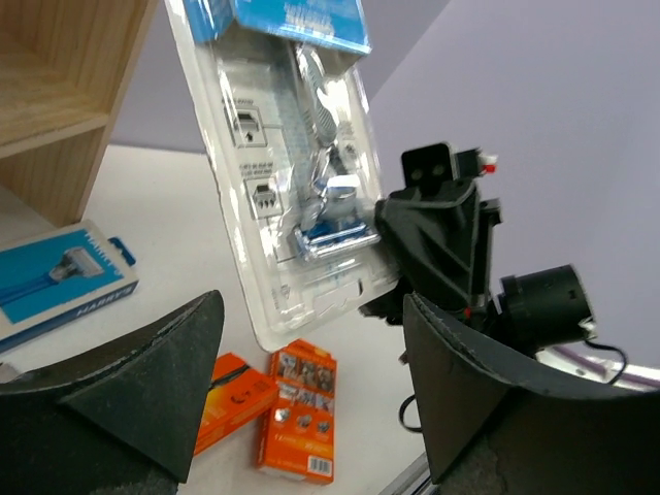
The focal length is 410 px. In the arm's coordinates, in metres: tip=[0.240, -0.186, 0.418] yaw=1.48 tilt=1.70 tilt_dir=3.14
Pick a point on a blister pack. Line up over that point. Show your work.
Blister pack: at (275, 87)
Where the gripper would land: (289, 323)
Error right in the image ~ -0.043 m
Error up in the image ~ 0.071 m
Image right, in the arm's axes = (cos(yaw), sin(yaw)) = (cos(1.48), sin(1.48)) = (0.091, 0.996)
Image up, in the arm's axes = (-sin(yaw), cos(yaw)) = (-0.996, 0.091)
Move = error right * image right + error up * image up = -0.043 * (0.091, 0.996) + 0.071 * (-0.996, 0.091) = (-0.075, -0.036) m
Target = tip + move = (0.240, -0.186) + (-0.075, -0.036) = (0.165, -0.222) m
Length of the move = sqrt((-0.075)**2 + (-0.036)**2) = 0.083 m
Already lined up (within 0.02 m)? 0.083 >= 0.02, so no
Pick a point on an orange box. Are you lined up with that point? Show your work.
Orange box: at (296, 448)
Where the gripper would land: (289, 323)
Error right in the image ~ 0.202 m
Error up in the image ~ 0.112 m, after correcting for the viewing angle (in raw pixels, the point is below the landing spot)
Image right, in the arm's axes = (cos(yaw), sin(yaw)) = (cos(1.48), sin(1.48)) = (0.091, 0.996)
Image up, in the arm's axes = (-sin(yaw), cos(yaw)) = (-0.996, 0.091)
Move = error right * image right + error up * image up = 0.202 * (0.091, 0.996) + 0.112 * (-0.996, 0.091) = (-0.093, 0.211) m
Target = tip + move = (0.240, -0.186) + (-0.093, 0.211) = (0.147, 0.025) m
Length of the move = sqrt((-0.093)**2 + 0.211**2) = 0.231 m
Lined up (within 0.02 m)? 0.231 >= 0.02, so no
